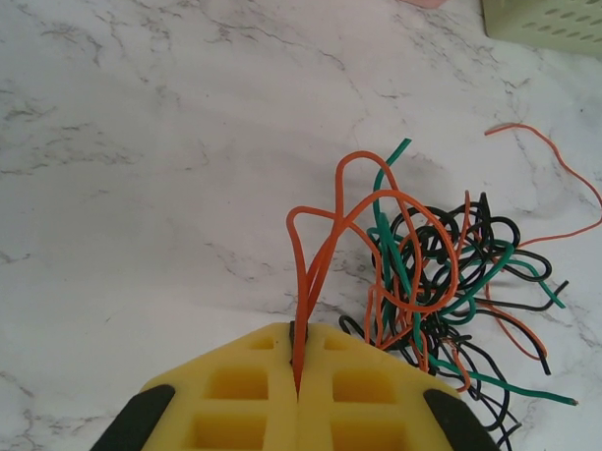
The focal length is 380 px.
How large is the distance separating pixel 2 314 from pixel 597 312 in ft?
1.22

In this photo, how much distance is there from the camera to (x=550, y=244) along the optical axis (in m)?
0.28

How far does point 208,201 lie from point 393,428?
0.15 meters

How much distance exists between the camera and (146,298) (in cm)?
17.2

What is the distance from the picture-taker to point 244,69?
7.94 inches

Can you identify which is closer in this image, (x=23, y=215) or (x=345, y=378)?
(x=345, y=378)

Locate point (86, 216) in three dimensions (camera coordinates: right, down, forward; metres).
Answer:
(-0.095, -0.004, 0.167)

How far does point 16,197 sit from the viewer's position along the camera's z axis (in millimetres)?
157

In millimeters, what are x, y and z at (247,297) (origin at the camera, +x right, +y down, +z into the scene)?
(-27, 36, 190)

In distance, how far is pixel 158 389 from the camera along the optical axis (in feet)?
0.21

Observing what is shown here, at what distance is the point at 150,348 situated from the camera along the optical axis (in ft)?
0.56

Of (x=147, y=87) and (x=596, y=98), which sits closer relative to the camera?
(x=147, y=87)

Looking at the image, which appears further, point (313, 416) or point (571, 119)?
point (571, 119)

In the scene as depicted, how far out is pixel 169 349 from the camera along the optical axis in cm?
17.4

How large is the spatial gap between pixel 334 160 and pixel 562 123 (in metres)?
0.20

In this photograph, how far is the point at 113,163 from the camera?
0.567ft

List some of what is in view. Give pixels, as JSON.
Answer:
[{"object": "orange cable", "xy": [302, 317]}]

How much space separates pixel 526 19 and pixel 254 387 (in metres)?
0.29
